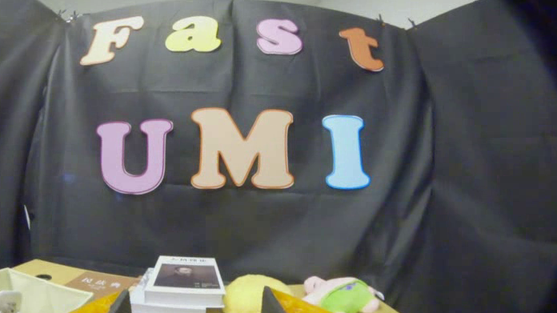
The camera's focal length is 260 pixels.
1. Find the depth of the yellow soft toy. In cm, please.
45.9 centimetres
